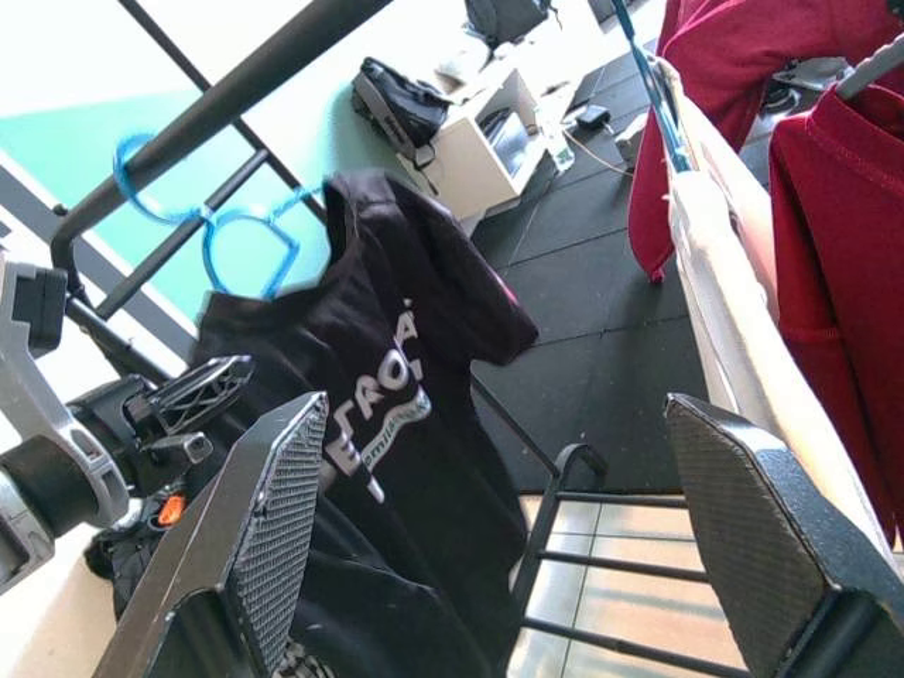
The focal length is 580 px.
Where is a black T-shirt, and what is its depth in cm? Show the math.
Pixel: (406, 307)
Opposite edges: (336, 503), (516, 301)
Size in the image = √((516 − 336)² + (503 − 301)²) = 271 px
True size ≈ 29.6 cm
Depth = focal length × true size / size in the image = 580 × 29.6 / 271 = 63.4 cm
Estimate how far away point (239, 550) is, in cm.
7.0
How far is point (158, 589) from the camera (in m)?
0.067
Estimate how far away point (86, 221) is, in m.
0.496
